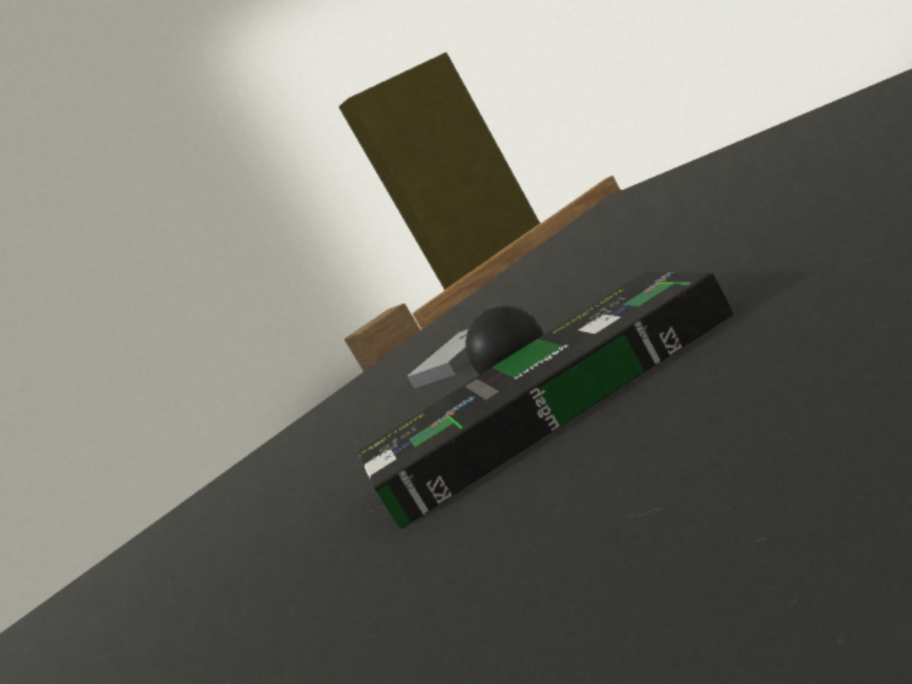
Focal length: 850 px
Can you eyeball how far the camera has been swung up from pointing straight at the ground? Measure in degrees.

approximately 80 degrees

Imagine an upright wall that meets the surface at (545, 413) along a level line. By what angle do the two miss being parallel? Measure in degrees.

approximately 0 degrees

